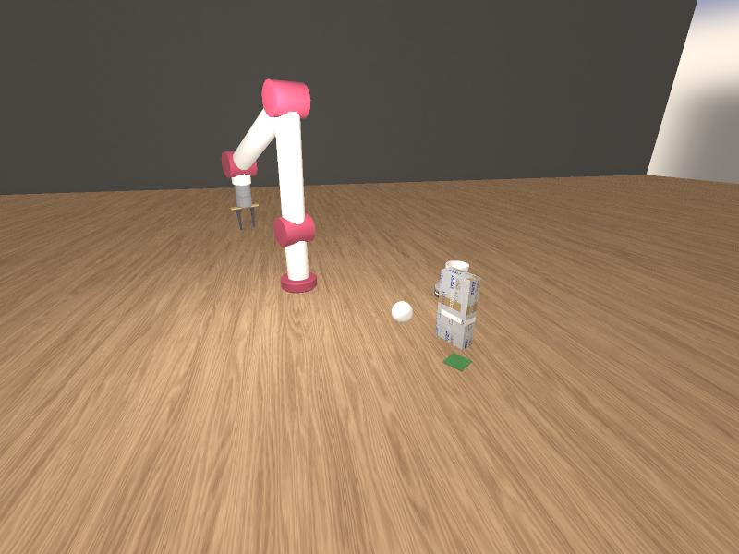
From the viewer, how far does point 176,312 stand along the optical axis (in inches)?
38.58

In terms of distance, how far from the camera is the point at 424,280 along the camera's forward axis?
1.199 m

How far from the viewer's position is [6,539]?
0.424 m

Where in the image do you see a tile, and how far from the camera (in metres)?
(457,362), 0.755 metres

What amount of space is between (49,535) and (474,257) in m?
1.375

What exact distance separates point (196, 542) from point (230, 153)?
114.9 centimetres

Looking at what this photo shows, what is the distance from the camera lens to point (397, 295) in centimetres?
108.6

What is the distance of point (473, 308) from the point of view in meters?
0.774

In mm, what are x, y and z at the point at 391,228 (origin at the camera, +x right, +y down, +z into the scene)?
(121, -271, 1892)

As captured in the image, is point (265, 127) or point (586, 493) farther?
point (265, 127)

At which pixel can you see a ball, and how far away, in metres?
(402,311), 0.892 metres

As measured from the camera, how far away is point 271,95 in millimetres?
887

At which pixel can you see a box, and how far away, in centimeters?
(457, 307), 78.1 centimeters

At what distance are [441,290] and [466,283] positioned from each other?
0.275 feet

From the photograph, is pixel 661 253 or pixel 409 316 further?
pixel 661 253

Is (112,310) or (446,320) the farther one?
(112,310)

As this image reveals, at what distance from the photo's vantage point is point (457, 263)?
45.25 inches

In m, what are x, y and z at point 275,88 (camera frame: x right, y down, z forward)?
(-0.239, -0.481, 0.863)

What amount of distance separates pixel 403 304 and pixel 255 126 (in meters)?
0.697

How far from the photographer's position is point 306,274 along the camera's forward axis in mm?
1119
